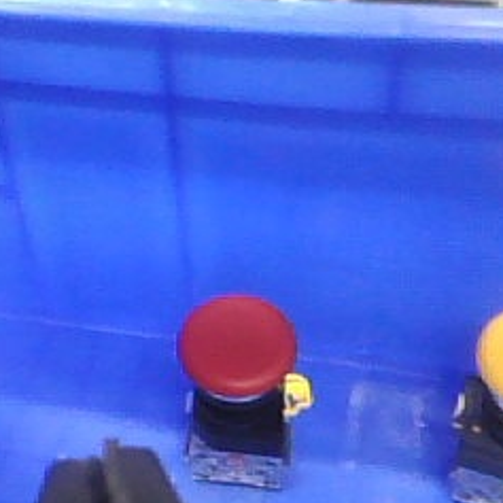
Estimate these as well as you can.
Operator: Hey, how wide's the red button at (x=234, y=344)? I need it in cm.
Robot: Approximately 3.6cm
